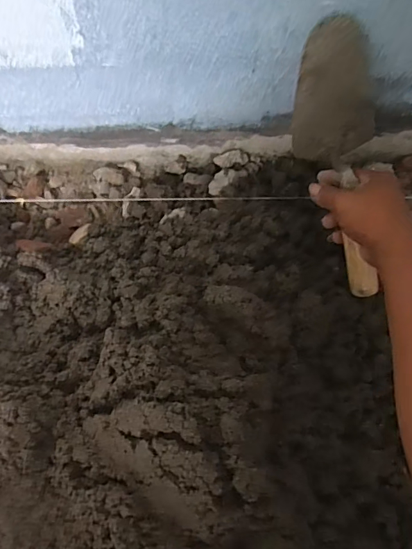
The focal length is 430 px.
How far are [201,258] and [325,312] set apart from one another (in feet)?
0.497

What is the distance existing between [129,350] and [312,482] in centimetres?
21.0

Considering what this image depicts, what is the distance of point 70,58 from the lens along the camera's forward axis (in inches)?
18.83

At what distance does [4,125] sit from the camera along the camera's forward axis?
567mm

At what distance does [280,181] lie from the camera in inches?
22.71

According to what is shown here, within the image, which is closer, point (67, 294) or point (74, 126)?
point (67, 294)

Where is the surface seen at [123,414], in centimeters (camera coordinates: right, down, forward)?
(-7.1, 12.1, 37.2)

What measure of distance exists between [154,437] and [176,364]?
0.074 m

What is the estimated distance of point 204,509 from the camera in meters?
0.347

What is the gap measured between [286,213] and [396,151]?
205 mm

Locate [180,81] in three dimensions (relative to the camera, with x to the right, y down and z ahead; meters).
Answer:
(-0.030, -0.226, 0.507)

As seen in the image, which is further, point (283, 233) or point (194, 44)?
point (283, 233)

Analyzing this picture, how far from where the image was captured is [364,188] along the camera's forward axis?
43.0 cm

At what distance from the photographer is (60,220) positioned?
0.611 m

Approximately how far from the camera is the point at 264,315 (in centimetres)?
43.3

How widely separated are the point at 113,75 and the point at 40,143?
6.64 inches

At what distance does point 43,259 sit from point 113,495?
0.311 metres

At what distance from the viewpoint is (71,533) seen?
34.9cm

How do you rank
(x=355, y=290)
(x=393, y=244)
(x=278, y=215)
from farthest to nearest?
(x=278, y=215), (x=355, y=290), (x=393, y=244)

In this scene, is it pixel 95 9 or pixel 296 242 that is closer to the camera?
pixel 95 9

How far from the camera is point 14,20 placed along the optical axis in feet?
1.435

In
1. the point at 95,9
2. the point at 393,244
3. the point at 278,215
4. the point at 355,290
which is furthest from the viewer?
the point at 278,215

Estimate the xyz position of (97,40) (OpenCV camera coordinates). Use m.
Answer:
(-0.114, -0.248, 0.458)
